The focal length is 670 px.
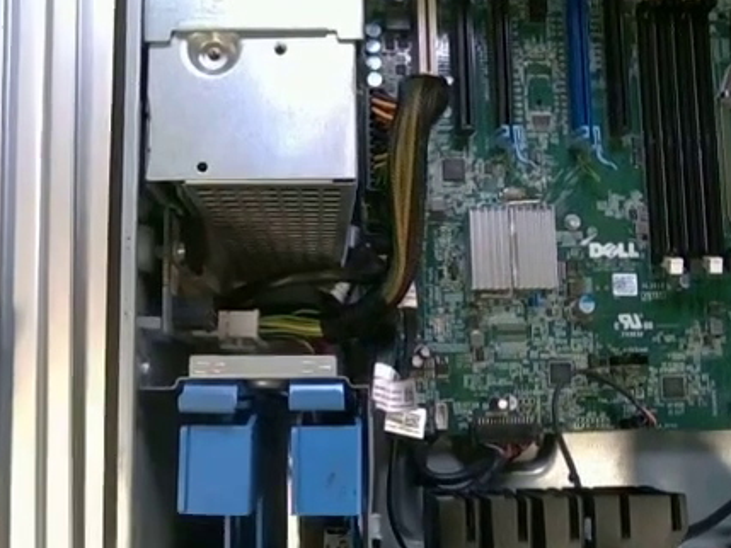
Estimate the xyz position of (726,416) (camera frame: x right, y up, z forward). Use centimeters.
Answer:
(18.2, -7.2, 34.2)

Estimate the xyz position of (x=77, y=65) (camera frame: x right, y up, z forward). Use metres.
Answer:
(-0.160, 0.116, 0.373)

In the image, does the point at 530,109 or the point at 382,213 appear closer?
the point at 382,213

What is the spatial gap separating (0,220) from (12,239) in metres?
0.012

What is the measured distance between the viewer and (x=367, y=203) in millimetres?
334

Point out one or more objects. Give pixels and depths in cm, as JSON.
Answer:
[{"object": "green motherboard", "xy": [604, 169], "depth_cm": 35.9}, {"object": "disk", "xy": [326, 468], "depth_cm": 19.2}, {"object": "power supply", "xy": [253, 99], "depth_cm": 20.1}]

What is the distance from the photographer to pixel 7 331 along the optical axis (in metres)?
0.345

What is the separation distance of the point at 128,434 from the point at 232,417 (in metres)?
0.032

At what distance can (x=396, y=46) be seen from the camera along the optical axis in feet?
1.180

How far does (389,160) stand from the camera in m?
0.270

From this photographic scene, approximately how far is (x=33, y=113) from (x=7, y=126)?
1.6 centimetres

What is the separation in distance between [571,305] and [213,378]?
21.2 centimetres

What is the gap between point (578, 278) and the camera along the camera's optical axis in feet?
1.141

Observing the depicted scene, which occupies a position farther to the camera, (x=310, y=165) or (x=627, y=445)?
(x=627, y=445)

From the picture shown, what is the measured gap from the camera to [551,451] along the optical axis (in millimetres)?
343

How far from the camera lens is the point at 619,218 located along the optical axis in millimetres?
355

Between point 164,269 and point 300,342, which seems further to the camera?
point 300,342

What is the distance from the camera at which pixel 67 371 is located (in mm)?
344
